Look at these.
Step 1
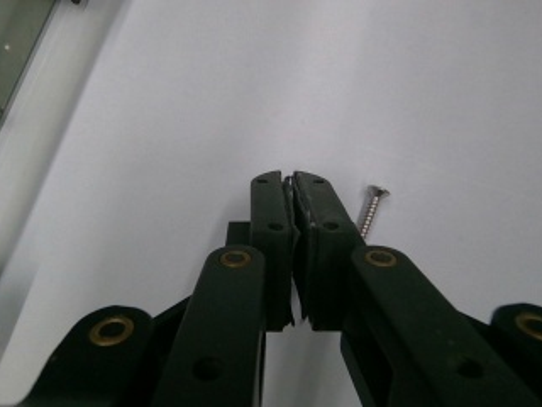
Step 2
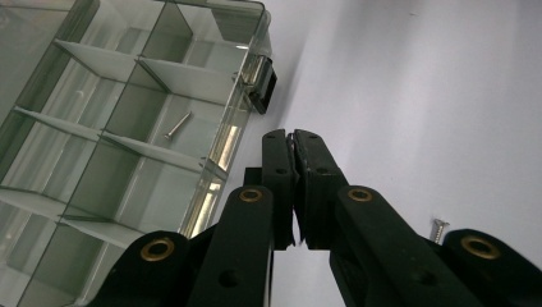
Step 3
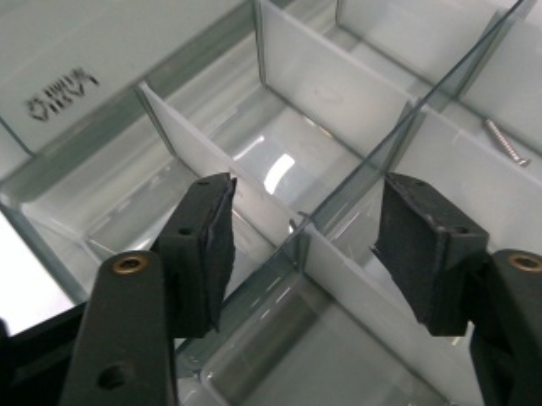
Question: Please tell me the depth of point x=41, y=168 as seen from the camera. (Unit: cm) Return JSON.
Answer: {"value_cm": 10.2}

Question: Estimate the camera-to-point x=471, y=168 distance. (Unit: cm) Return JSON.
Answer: {"value_cm": 10.2}

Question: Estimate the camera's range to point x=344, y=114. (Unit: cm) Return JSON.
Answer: {"value_cm": 13.0}

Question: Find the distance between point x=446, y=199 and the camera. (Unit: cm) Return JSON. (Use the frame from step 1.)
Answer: {"value_cm": 11.9}

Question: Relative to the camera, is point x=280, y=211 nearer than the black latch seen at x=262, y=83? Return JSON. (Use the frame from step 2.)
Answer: {"value": true}

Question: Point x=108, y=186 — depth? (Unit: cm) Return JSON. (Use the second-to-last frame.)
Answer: {"value_cm": 16.3}

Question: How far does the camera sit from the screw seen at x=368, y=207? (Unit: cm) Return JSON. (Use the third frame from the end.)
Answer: {"value_cm": 11.6}

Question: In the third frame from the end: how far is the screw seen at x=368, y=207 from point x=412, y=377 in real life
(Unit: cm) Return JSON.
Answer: {"value_cm": 7.1}

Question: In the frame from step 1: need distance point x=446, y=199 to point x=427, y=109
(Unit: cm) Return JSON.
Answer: {"value_cm": 3.1}

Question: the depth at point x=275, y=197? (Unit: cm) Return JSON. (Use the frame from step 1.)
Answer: {"value_cm": 9.1}

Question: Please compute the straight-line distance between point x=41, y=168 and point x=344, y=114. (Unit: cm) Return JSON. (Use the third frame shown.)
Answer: {"value_cm": 9.5}

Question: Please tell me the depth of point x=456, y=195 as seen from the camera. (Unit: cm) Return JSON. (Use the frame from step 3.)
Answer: {"value_cm": 11.5}

